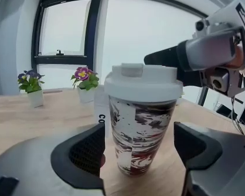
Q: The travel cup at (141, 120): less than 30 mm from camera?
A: no
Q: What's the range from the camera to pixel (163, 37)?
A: 82 cm
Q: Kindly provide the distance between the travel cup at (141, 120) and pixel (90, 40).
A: 102 cm
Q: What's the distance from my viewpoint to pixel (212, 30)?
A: 6 cm
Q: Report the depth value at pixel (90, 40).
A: 81 cm
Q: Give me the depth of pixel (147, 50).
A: 91 cm
